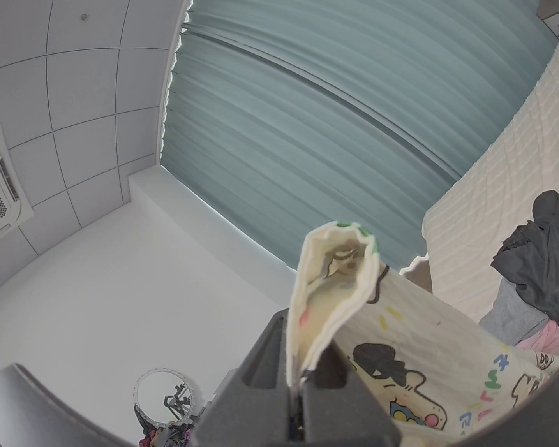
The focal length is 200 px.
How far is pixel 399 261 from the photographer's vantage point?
1.574 meters

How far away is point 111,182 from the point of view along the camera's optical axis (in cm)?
183.6

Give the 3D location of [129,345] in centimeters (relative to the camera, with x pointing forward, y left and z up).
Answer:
(139.1, 132.8, -110.0)

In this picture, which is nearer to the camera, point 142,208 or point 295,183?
point 295,183

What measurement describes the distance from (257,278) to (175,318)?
88.9 centimetres

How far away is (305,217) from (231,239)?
2.751ft

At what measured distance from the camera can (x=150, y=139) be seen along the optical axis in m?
1.974

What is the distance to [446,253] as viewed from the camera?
2.331ft

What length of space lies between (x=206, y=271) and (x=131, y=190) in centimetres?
137.5

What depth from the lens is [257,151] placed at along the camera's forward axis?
5.309 feet

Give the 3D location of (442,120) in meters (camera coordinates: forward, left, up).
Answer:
(0.901, -0.989, 0.611)

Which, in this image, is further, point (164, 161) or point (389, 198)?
point (164, 161)

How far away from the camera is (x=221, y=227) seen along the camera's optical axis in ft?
6.991

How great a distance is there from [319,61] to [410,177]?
98.7 centimetres

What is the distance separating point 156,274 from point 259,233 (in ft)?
3.852

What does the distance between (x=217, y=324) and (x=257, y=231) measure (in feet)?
3.318

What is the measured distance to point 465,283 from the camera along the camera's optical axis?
0.524 m

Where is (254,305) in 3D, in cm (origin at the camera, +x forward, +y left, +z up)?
(196.9, 25.0, -82.8)

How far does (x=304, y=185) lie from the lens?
159.6cm

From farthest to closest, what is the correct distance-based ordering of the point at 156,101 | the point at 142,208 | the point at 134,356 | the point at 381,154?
1. the point at 142,208
2. the point at 156,101
3. the point at 134,356
4. the point at 381,154

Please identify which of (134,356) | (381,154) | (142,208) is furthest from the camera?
(142,208)

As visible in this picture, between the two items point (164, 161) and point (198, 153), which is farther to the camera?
point (164, 161)

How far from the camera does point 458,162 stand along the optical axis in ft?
3.179
